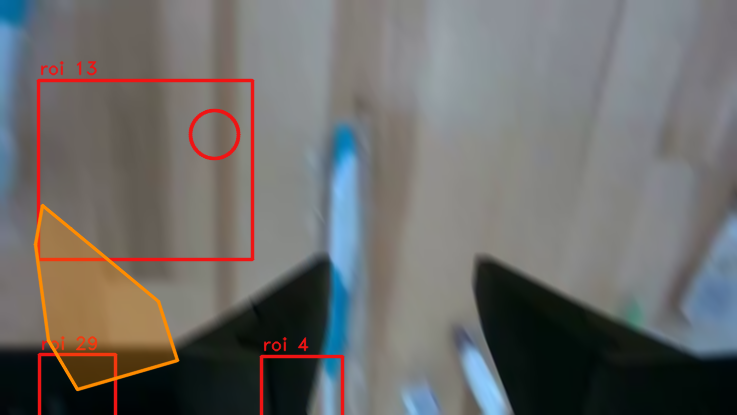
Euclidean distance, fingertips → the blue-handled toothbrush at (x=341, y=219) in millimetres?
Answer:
55
